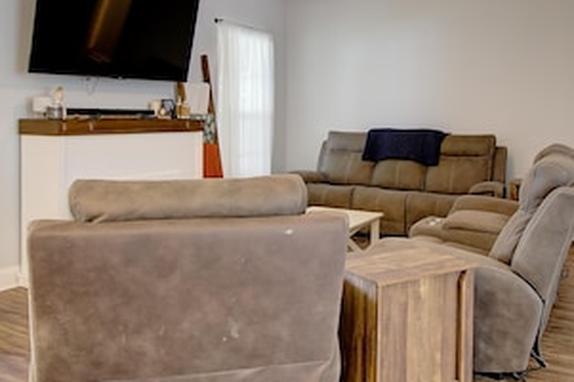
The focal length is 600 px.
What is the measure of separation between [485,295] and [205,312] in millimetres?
1373

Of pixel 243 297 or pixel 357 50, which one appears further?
pixel 357 50

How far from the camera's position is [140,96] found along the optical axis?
16.5 feet

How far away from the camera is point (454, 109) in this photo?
6156mm

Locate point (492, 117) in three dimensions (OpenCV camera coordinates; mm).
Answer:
(2108, -756, 5966)

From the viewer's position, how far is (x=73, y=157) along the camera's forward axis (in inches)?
155

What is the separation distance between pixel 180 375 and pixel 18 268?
2706 mm

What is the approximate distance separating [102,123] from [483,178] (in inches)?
136

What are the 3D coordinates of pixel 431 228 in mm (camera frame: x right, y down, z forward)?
(960, 235, 3940)

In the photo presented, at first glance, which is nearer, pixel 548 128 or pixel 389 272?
pixel 389 272

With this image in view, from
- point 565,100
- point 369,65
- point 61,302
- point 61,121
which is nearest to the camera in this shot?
point 61,302

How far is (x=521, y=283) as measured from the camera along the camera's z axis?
2586 mm

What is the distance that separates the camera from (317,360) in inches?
76.5

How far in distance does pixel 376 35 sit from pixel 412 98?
83 cm

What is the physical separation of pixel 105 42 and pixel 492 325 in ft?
10.6

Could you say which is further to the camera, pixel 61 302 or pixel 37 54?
pixel 37 54

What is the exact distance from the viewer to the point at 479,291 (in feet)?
8.58

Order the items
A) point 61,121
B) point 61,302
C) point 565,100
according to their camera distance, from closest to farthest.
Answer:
point 61,302 < point 61,121 < point 565,100

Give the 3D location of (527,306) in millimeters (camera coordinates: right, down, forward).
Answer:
(1032, 487, 2577)

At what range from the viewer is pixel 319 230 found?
180 centimetres

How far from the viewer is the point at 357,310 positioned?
2138mm

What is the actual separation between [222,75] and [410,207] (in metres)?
2.27

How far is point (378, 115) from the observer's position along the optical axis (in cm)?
660
